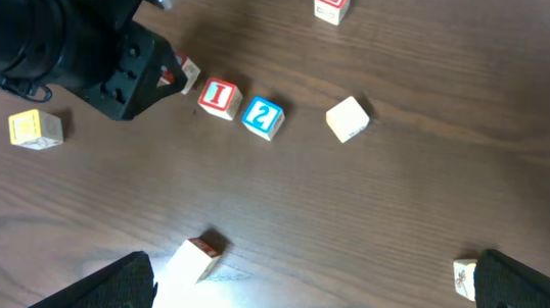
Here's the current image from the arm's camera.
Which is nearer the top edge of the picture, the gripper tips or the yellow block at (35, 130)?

The yellow block at (35, 130).

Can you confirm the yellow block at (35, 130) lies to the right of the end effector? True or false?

False.

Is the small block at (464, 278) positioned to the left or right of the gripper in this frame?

Right.

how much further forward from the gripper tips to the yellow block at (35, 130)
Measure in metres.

Roughly 0.230m.

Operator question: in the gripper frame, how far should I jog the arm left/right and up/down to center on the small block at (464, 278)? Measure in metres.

0.136m right, then 0.148m down.

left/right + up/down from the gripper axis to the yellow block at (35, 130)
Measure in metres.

0.270m left, then 0.040m down.

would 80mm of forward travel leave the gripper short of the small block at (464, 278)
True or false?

True.

